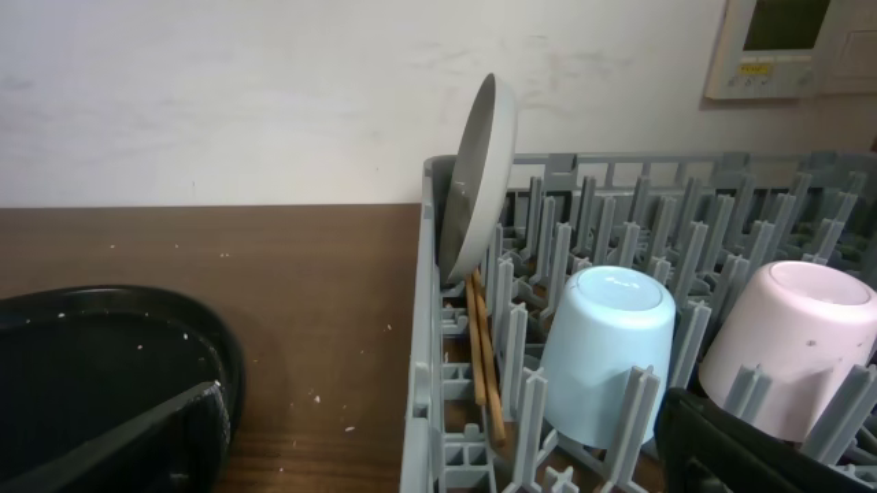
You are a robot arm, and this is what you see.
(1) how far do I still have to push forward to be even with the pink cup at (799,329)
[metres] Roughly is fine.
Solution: Approx. 0.12 m.
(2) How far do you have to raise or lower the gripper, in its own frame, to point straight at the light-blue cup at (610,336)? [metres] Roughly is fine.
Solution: Down by 0.06 m.
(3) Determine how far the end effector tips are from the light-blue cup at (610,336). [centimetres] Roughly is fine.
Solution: Approx. 16 cm.
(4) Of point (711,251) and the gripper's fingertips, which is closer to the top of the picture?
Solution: Point (711,251).
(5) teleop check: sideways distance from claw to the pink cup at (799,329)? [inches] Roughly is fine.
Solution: Right by 7 in.
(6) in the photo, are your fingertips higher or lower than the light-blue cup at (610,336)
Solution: Lower.
